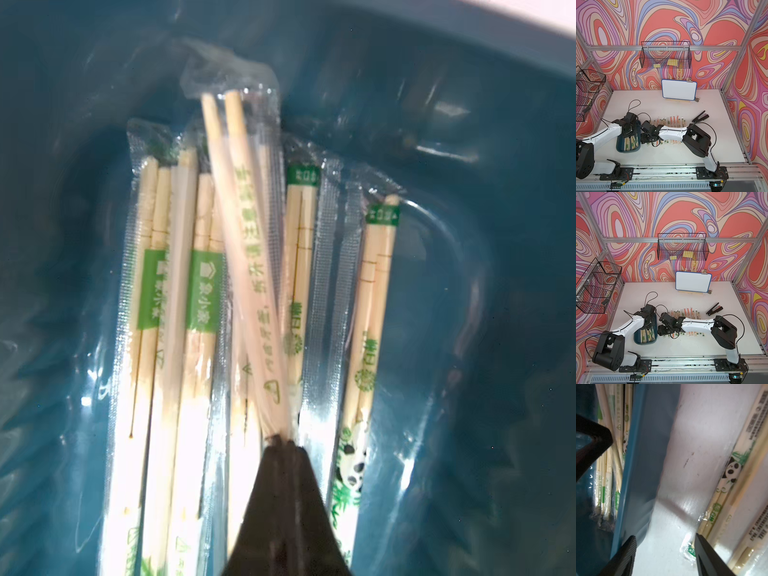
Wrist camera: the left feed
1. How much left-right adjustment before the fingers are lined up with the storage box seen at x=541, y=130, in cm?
5.1 cm right.
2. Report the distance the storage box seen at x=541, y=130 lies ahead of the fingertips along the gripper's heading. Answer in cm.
0.7 cm.
